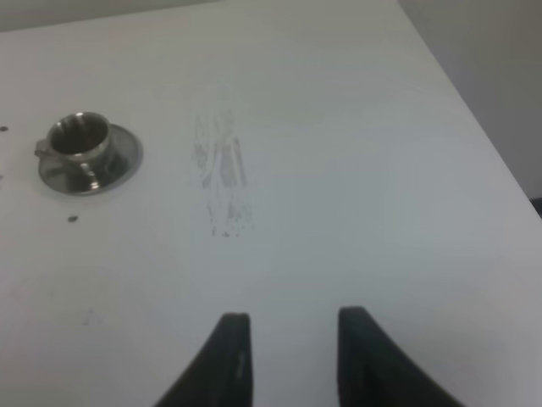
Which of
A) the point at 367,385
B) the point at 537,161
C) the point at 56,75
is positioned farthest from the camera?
the point at 537,161

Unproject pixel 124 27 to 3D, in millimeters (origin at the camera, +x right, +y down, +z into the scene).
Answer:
(-182, -225, 646)

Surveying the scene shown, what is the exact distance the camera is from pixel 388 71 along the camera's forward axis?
57.0 centimetres

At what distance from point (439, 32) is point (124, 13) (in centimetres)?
44.4

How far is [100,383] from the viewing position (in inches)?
13.89

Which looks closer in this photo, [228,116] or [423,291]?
[423,291]

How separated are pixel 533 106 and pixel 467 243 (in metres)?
0.544

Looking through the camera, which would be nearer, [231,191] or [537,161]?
[231,191]

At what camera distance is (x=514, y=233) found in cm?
42.4

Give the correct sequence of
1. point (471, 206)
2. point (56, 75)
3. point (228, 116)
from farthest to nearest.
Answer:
point (56, 75), point (228, 116), point (471, 206)

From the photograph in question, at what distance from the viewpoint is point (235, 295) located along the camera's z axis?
39.4cm

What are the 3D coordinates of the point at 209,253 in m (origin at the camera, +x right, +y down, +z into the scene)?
(-0.049, 0.038, 0.420)

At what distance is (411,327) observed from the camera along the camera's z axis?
1.223ft

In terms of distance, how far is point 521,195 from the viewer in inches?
17.69

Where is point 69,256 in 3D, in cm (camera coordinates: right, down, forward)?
(-16.4, 4.1, 42.3)

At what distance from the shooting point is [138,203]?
0.458 m

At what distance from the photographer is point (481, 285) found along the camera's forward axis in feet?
1.292

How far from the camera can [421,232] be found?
42.7 centimetres

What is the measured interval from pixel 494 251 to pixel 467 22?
453mm

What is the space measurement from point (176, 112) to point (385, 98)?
0.221m

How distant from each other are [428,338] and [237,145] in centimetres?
25.2

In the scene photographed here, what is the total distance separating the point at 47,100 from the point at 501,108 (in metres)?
0.698
